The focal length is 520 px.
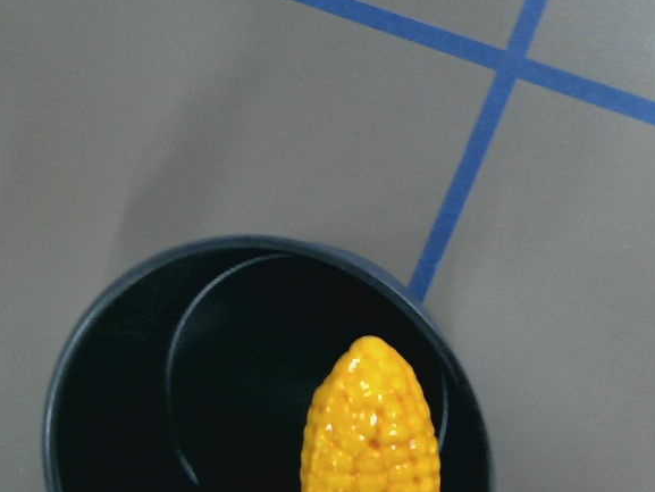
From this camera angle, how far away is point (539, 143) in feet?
0.828

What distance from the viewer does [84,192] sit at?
291mm

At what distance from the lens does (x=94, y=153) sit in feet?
0.949

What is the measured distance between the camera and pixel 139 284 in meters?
0.207

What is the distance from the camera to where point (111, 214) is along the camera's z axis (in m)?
0.289

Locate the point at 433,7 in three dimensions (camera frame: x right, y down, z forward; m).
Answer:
(0.052, -0.117, 0.257)

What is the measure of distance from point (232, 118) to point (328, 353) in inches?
5.22

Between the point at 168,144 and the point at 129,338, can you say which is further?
the point at 168,144

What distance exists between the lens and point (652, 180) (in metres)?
0.245

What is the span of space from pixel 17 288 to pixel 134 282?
0.149 m

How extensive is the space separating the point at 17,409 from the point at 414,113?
28.2 centimetres

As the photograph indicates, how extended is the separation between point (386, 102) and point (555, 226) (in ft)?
0.335

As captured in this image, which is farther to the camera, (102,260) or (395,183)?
(102,260)

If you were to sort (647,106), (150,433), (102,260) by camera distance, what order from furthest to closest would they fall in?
(102,260)
(150,433)
(647,106)

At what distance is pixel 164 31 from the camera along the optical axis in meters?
0.279

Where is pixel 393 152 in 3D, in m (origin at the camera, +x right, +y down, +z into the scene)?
(0.033, -0.047, 0.263)

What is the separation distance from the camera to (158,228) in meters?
0.285

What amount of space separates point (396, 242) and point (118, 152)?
0.159m

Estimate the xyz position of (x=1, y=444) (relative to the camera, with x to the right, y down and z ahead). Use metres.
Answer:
(-0.194, 0.119, 0.309)

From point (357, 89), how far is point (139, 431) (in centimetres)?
20.3

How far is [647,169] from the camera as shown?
0.245 meters

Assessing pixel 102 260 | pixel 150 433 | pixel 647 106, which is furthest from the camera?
pixel 102 260
